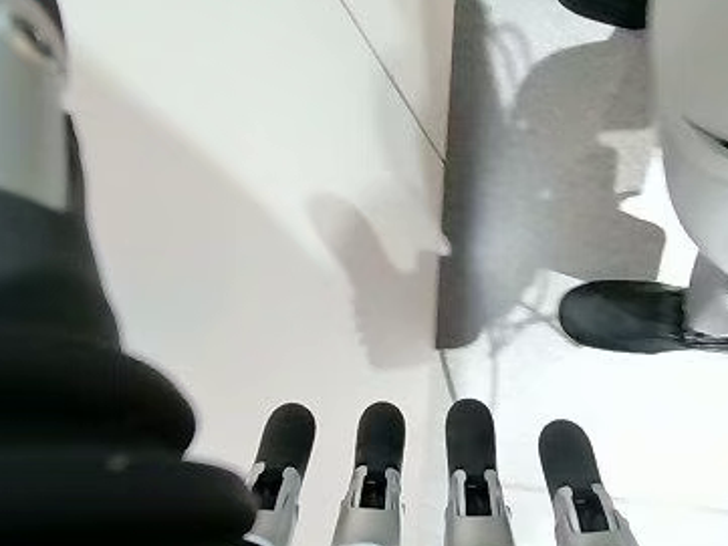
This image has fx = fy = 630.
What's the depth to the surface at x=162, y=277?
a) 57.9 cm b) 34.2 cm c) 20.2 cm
c
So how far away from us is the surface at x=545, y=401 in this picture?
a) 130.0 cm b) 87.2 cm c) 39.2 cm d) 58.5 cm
d
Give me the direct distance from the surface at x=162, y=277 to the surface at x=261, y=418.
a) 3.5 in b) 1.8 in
a
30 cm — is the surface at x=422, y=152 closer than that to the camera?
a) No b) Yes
a
